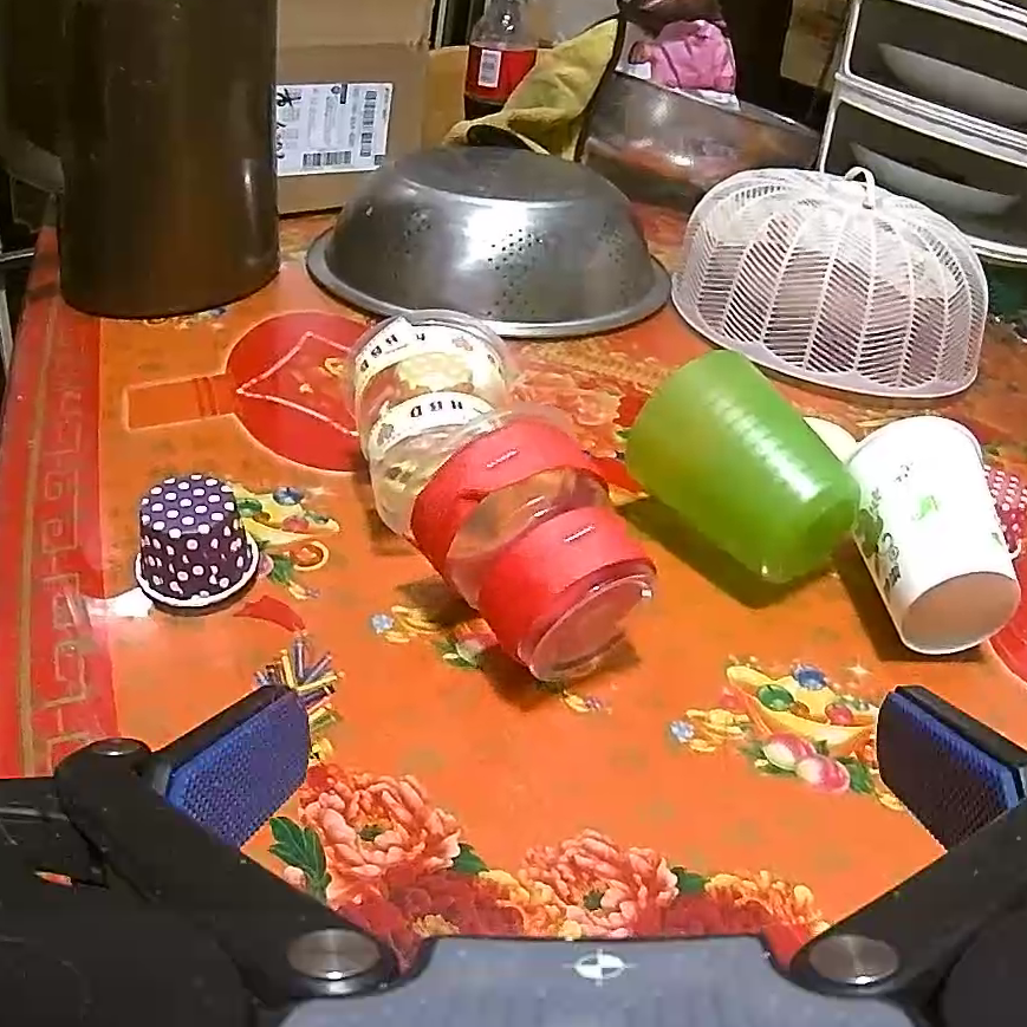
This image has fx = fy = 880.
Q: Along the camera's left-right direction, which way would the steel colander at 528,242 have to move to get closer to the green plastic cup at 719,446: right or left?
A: right
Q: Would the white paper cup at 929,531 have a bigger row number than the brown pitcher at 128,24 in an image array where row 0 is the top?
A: yes
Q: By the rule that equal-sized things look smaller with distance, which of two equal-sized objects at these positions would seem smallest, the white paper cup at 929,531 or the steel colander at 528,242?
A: the steel colander
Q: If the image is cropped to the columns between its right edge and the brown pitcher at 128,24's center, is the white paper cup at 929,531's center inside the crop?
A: yes
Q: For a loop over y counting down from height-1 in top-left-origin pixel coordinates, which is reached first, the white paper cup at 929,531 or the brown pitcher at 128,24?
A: the white paper cup
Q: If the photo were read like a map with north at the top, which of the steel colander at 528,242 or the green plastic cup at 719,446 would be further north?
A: the steel colander
